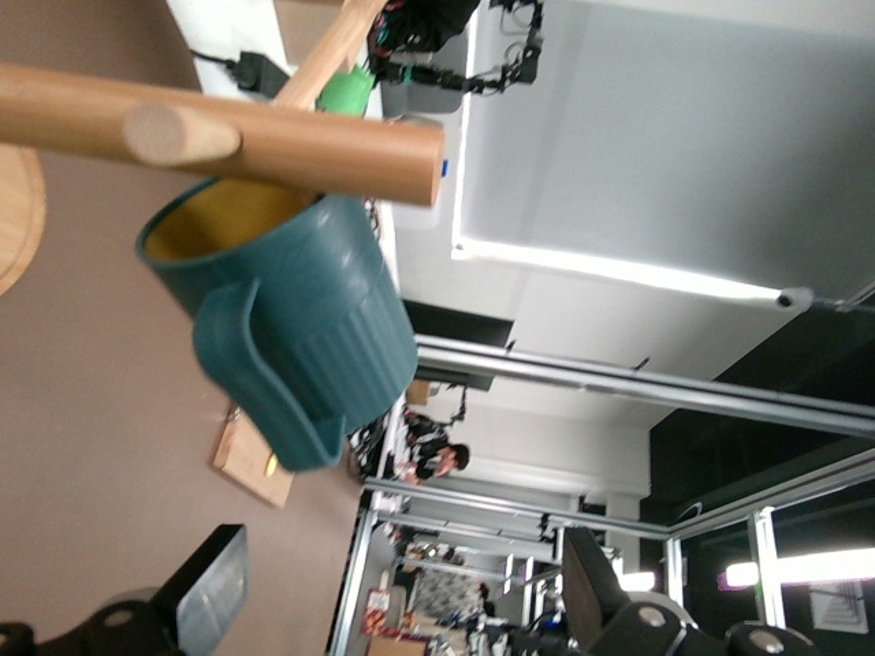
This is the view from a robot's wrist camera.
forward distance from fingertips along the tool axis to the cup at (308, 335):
2 centimetres
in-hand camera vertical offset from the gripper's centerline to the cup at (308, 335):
6 centimetres up
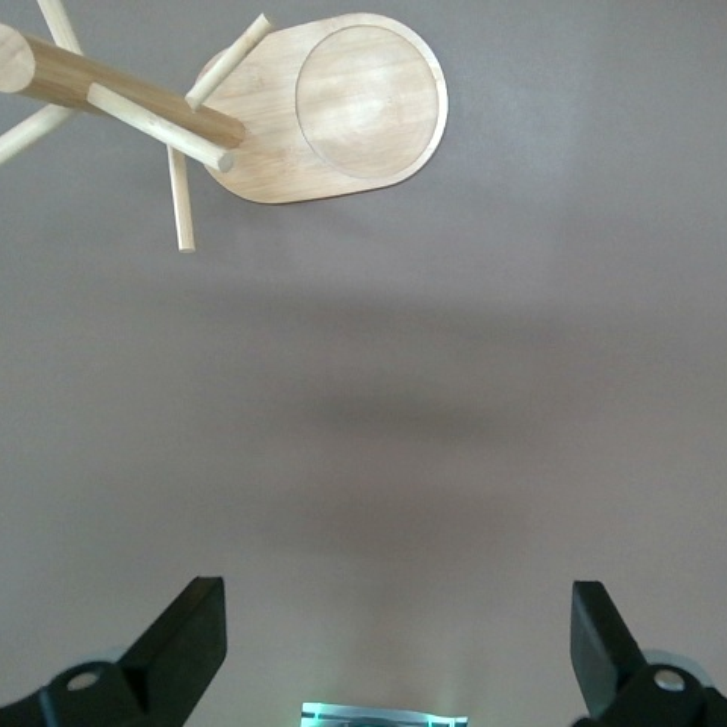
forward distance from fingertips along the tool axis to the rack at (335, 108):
35 centimetres
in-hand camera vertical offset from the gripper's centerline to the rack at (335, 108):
25 centimetres up
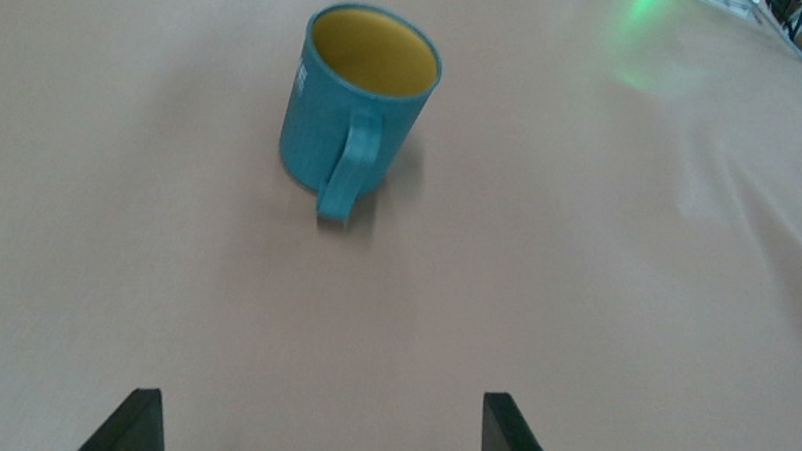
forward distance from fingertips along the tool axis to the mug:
13 centimetres
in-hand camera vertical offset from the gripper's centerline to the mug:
9 centimetres up
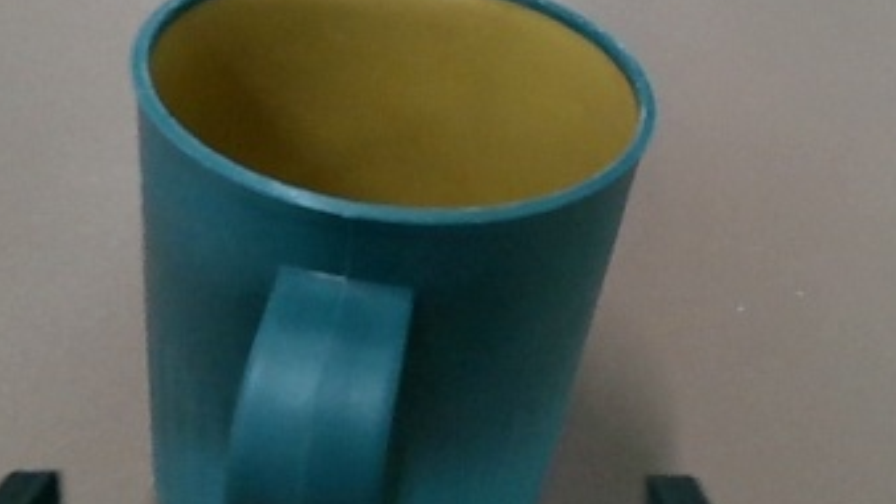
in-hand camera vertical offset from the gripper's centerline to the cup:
4 centimetres up
